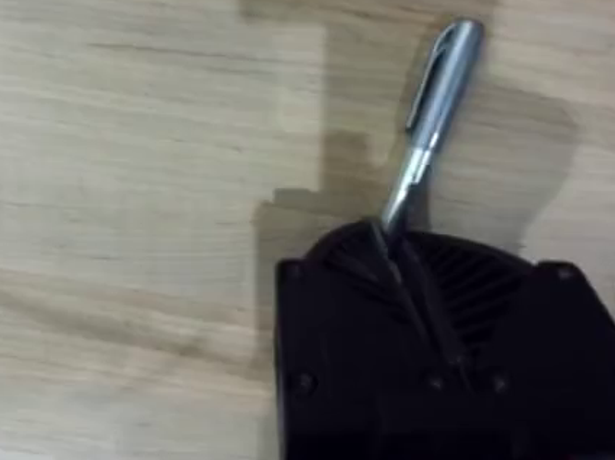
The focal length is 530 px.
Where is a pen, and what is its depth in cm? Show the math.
Location: (429, 119)
Edges: (409, 116), (445, 132)
Span in pixels = √((445 - 409)² + (132 - 116)²) = 39 px
Real span ≈ 1.4 cm
Depth = focal length × real span / span in pixels = 530 × 1.4 / 39 = 19.0 cm
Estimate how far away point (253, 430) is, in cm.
23.6
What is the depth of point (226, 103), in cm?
19.5
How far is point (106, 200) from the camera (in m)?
0.205
